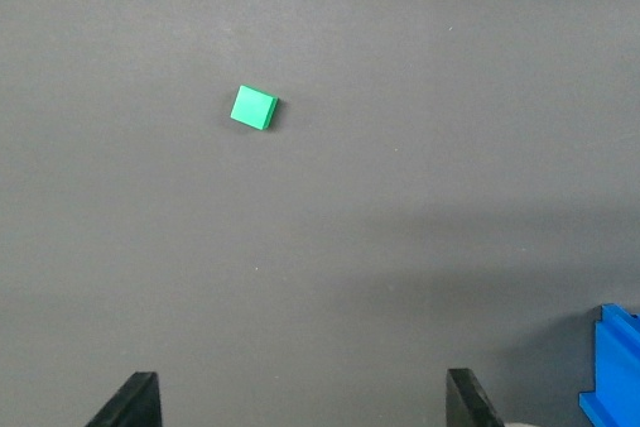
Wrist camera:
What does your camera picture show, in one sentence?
It shows a mostly empty grey surface with a small green block on it, a partly visible blue object at the right edge, and two dark gripper fingers at the bottom.
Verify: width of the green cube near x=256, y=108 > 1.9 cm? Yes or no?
Yes
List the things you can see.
Green block, blue object, gripper fingers, grey surface
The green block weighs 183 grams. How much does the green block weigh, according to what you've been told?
The green block weighs 183 grams.
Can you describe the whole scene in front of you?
A small green block sits on a plain grey surface, toward the upper left. Part of a blue object shows at the lower right edge, casting a soft shadow. The dark tips of my gripper are visible along the bottom.
